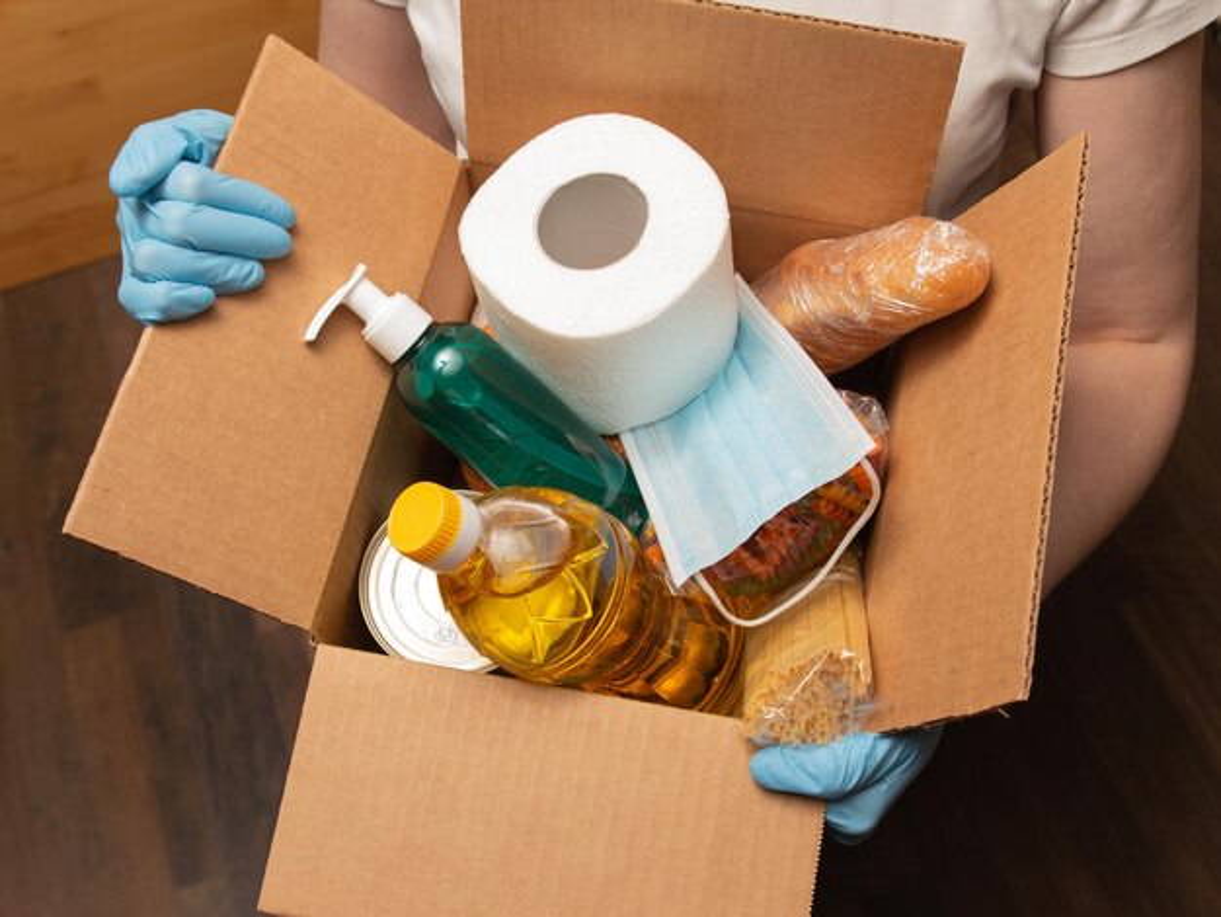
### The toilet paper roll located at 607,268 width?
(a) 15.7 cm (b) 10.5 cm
b

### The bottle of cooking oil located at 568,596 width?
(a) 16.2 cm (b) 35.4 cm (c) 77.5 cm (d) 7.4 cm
d

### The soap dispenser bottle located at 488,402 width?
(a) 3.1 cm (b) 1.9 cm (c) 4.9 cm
c

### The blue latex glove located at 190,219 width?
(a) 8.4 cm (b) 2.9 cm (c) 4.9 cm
a

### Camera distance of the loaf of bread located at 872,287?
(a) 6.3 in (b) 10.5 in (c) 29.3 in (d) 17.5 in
c

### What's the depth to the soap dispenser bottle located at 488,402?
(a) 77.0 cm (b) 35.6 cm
a

